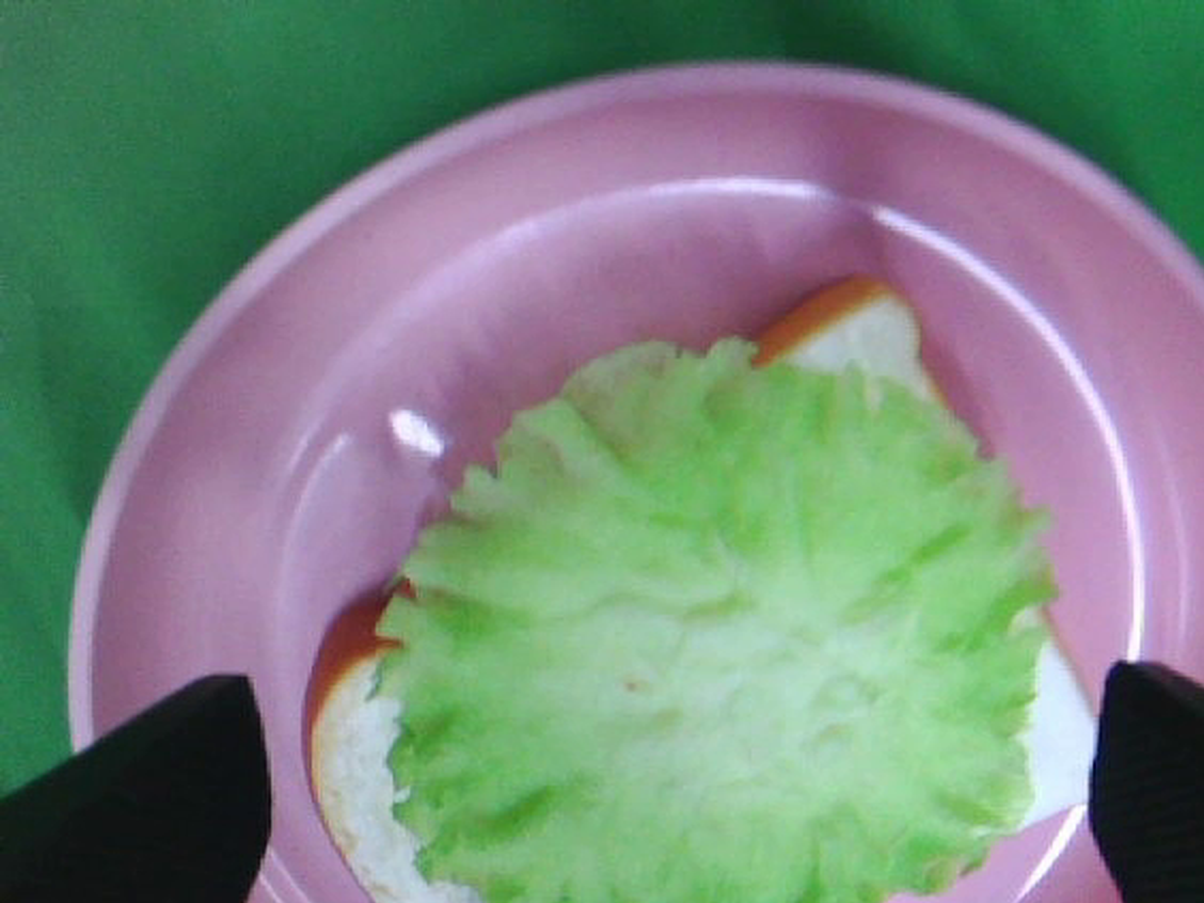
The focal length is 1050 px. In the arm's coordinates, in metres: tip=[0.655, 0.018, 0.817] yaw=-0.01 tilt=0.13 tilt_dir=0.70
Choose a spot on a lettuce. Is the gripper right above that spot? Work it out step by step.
Lettuce: pixel (709, 671)
Spot straight below the gripper: (639, 560)
Gap right in the picture: about 0.012 m
Gap up in the picture: about -0.021 m
Picture right, in the arm's axes = (cos(yaw), sin(yaw)) = (cos(-0.01), sin(-0.01)) = (1.000, -0.010)
Picture up, in the arm's axes = (-sin(yaw), cos(yaw)) = (0.010, 1.000)
Move = gap right * picture right + gap up * picture up = 0.012 * (1.000, -0.010) + (-0.021) * (0.010, 1.000) = (0.012, -0.021) m
New position = tip + move = (0.655, 0.018) + (0.012, -0.021) = (0.667, -0.003) m
Length of the move = sqrt(0.012^2 + (-0.021)^2) = 0.024 m
Lined up (within 0.02 m)? 0.024 >= 0.02, so no
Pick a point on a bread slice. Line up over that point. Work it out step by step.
Bread slice: pixel (857, 321)
Spot straight below the gripper: (639, 560)
Gap right in the picture: about 0.036 m
Gap up in the picture: about 0.039 m
Picture right, in the arm's axes = (cos(yaw), sin(yaw)) = (cos(-0.01), sin(-0.01)) = (1.000, -0.010)
Picture up, in the arm's axes = (-sin(yaw), cos(yaw)) = (0.010, 1.000)
Move = gap right * picture right + gap up * picture up = 0.036 * (1.000, -0.010) + 0.039 * (0.010, 1.000) = (0.036, 0.039) m
New position = tip + move = (0.655, 0.018) + (0.036, 0.039) = (0.691, 0.057) m
Length of the move = sqrt(0.036^2 + 0.039^2) = 0.053 m
Lined up before moving (within 0.02 m)? 0.053 >= 0.02, so no
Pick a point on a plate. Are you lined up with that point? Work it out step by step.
Plate: pixel (585, 218)
Spot straight below the gripper: (639, 560)
Gap right in the picture: about -0.009 m
Gap up in the picture: about 0.055 m
Picture right, in the arm's axes = (cos(yaw), sin(yaw)) = (cos(-0.01), sin(-0.01)) = (1.000, -0.010)
Picture up, in the arm's axes = (-sin(yaw), cos(yaw)) = (0.010, 1.000)
Move = gap right * picture right + gap up * picture up = -0.009 * (1.000, -0.010) + 0.055 * (0.010, 1.000) = (-0.008, 0.055) m
New position = tip + move = (0.655, 0.018) + (-0.008, 0.055) = (0.647, 0.073) m
Length of the move = sqrt((-0.008)^2 + 0.055^2) = 0.056 m
Lined up (within 0.02 m)? 0.056 >= 0.02, so no
